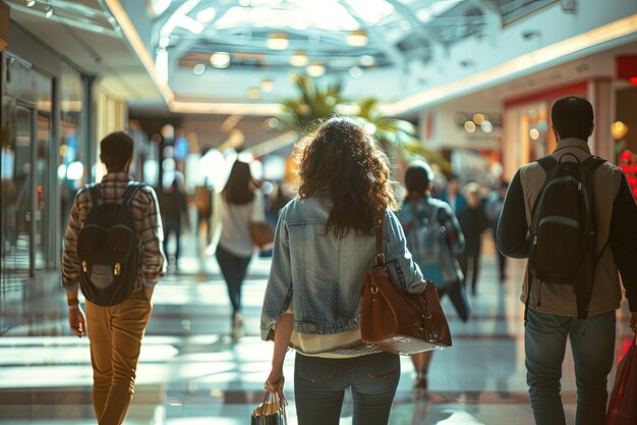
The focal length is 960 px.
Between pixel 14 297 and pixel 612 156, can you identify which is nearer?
pixel 14 297

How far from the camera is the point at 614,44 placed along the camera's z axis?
1265cm

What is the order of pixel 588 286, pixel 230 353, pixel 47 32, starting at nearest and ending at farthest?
pixel 588 286 < pixel 230 353 < pixel 47 32

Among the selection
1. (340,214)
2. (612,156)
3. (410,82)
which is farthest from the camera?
(410,82)

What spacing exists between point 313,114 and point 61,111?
895 centimetres

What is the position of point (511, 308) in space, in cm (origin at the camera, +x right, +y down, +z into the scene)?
(244, 121, 1212)

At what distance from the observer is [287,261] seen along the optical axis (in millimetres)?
3426

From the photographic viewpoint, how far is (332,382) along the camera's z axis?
335cm

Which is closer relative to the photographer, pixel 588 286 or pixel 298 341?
pixel 298 341

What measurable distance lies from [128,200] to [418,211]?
270cm

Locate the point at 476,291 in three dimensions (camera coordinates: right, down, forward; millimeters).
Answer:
(2352, 1180, 14234)

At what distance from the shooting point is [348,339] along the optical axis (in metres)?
3.34

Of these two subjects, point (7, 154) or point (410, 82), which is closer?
point (7, 154)

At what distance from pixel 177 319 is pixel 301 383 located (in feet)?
24.7

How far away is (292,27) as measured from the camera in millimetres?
30141

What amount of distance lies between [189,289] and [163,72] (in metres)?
9.29

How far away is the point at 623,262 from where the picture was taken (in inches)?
165

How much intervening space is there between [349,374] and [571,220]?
1.31m

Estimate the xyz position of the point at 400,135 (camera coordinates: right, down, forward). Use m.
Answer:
(1.74, -1.65, 20.38)

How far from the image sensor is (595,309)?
4145mm

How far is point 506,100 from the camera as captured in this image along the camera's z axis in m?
24.5

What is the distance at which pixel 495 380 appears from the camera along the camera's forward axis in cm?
719

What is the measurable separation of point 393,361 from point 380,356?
0.06 metres
